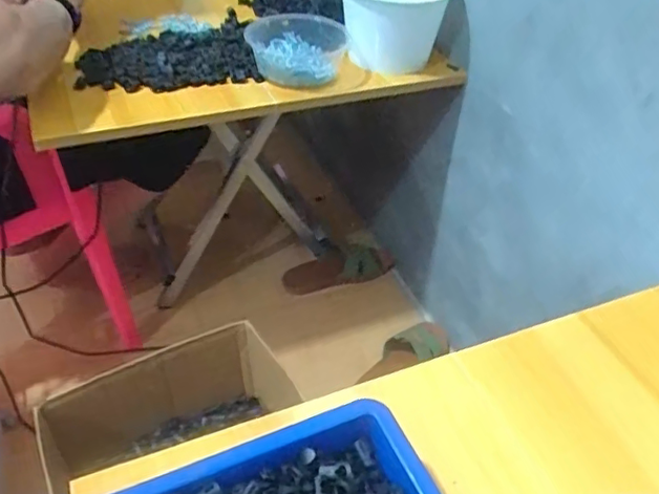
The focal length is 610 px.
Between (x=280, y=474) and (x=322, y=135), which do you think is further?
(x=322, y=135)

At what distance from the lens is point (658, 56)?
60.3 cm

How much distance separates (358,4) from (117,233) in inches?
31.33

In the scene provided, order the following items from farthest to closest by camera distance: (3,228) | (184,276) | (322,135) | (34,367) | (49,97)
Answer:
(322,135), (184,276), (34,367), (3,228), (49,97)

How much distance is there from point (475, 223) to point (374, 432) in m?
0.667

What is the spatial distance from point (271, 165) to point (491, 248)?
596 mm

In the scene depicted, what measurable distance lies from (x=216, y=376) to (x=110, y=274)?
0.284 metres

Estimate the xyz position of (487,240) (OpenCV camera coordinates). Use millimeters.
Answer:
(256, -10, 982)

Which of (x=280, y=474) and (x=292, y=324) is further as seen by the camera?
(x=292, y=324)

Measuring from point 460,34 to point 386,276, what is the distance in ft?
1.758

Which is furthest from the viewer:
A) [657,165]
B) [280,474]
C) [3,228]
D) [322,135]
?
[322,135]

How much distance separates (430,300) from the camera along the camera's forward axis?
1.189 meters

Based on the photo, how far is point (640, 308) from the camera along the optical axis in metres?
0.548

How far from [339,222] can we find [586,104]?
2.440 feet

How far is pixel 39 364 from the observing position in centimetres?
102.6

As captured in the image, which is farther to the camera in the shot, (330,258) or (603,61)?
(330,258)

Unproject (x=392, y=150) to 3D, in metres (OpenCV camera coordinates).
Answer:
(0.150, -0.228, 1.434)

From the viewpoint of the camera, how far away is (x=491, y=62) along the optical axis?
33.33 inches

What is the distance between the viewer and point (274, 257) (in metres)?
1.304

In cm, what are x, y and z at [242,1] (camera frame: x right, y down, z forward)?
(-15.4, -43.7, 108.2)

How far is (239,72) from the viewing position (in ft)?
2.865

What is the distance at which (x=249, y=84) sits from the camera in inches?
33.11

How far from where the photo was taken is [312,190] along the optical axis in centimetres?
146.4
